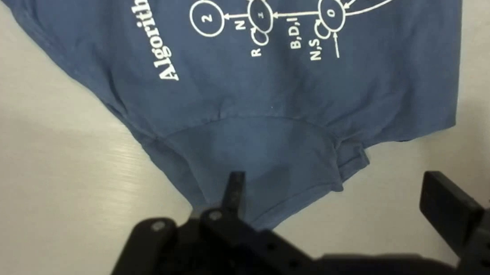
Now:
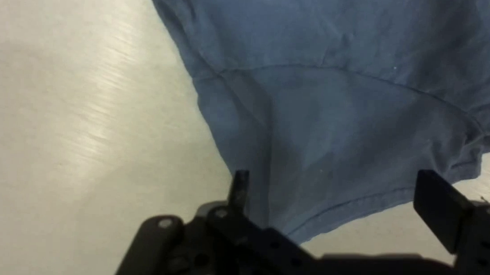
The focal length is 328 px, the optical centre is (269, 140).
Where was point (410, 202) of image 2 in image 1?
[327, 194]
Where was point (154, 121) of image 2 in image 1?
[128, 177]
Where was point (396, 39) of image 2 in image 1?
[267, 89]
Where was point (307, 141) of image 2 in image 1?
[229, 169]
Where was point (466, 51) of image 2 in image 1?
[308, 89]
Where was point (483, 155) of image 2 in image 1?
[364, 150]
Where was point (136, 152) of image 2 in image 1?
[122, 200]
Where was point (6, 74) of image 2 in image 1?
[27, 168]
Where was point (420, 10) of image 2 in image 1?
[275, 68]
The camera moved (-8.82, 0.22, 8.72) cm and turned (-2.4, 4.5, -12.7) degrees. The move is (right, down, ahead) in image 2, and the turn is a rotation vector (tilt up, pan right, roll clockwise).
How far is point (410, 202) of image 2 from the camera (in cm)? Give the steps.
Match in image 1: (327, 194)
Lens distortion: small
Corrected for the turn = (327, 194) rotated by (2.4, -4.5, 12.7) degrees = (289, 188)
Disparity in x = 289 − 410 = -121 px
Pixels from centre = 289 − 269 = 20 px
Depth = (focal length × move right − pixels from centre × move ahead) / disparity = (328 × (-8.82) − 20 × 8.72) / (-121) = (-2892.96 − 174.4) / (-121) = -3067.36 / (-121) = 25.4 cm
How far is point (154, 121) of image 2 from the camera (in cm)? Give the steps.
Match in image 1: (128, 177)
Lens distortion: small
Corrected for the turn = (128, 177) rotated by (2.4, -4.5, 12.7) degrees = (93, 128)
Disparity in x = 93 − 154 = -61 px
Pixels from centre = 93 − 269 = -176 px
Depth = (focal length × move right − pixels from centre × move ahead) / disparity = (328 × (-8.82) − (-176) × 8.72) / (-61) = (-2892.96 − (-1534.72)) / (-61) = -1358.24 / (-61) = 22.3 cm
